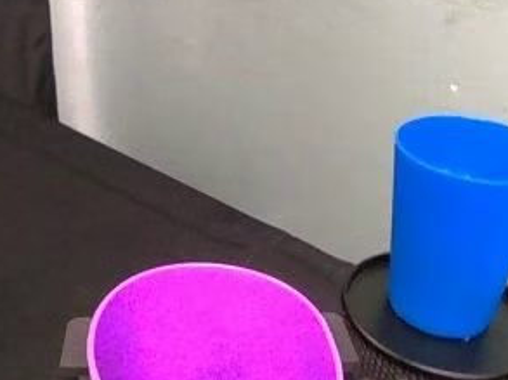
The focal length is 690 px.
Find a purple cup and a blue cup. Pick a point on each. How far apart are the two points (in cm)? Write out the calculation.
Purple cup: at (215, 363), depth ≈ 16.5 cm
Blue cup: at (439, 238), depth ≈ 27.1 cm
Difference in the image plane ≈ 9.9 cm
Depth difference = 27.1 - 16.5 = 10.6 cm
Straight-line distance = sqrt(difference in the image plane^2 + depth difference^2) = sqrt(9.9^2 + 10.6^2) = 14.5 cm
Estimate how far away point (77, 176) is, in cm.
60.9
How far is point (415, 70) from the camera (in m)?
0.733
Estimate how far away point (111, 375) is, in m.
0.156
